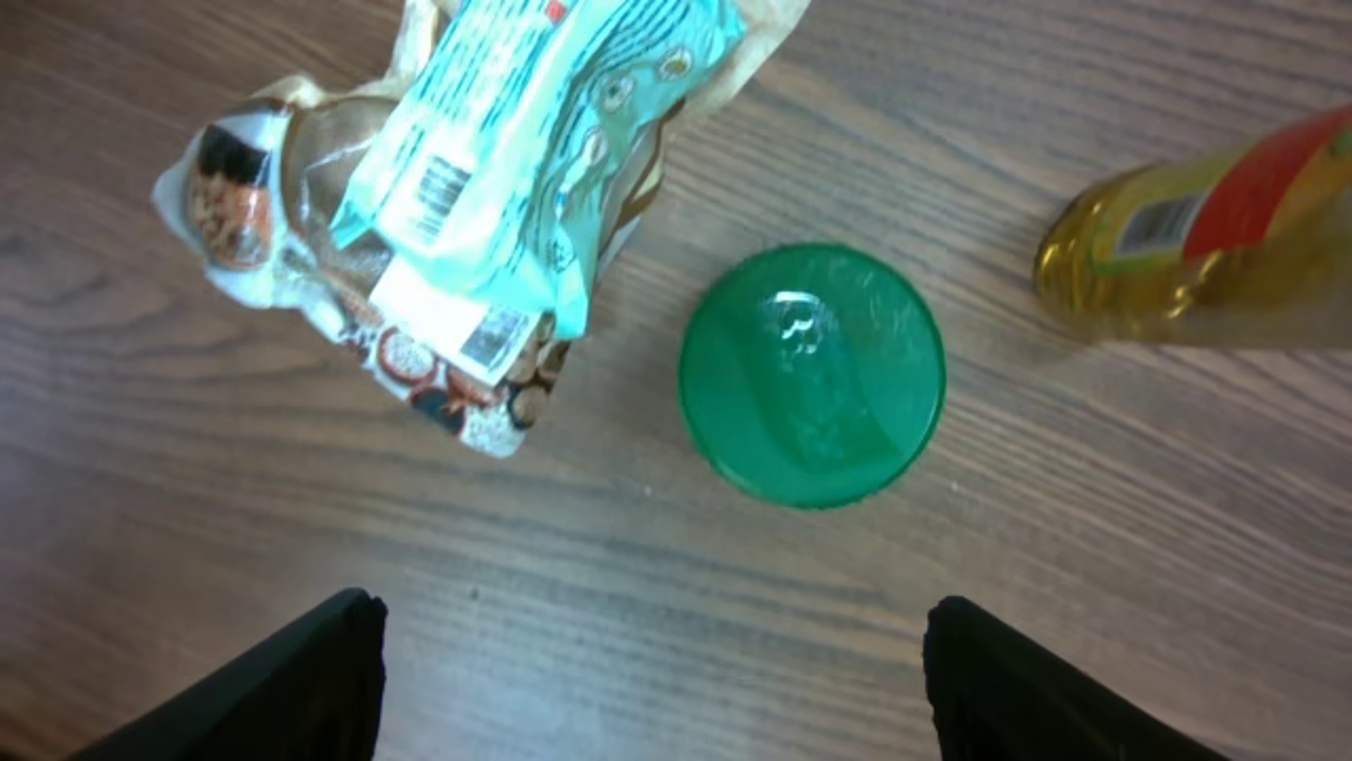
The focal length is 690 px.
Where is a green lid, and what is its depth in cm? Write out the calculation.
Position in the image: (814, 347)
Opposite edges: (681, 377), (943, 377)
Apparent size = 943 − 681 = 262 px
True size ≈ 6.2 cm
Distance = focal length × true size / apparent size = 690 × 6.2 / 262 = 16.3 cm
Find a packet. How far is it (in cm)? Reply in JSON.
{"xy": [457, 341], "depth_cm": 22.4}
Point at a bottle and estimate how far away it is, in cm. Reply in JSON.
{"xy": [1194, 254], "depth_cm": 16.1}
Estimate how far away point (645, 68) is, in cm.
19.9
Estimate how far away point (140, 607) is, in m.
0.275
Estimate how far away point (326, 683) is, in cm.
8.0
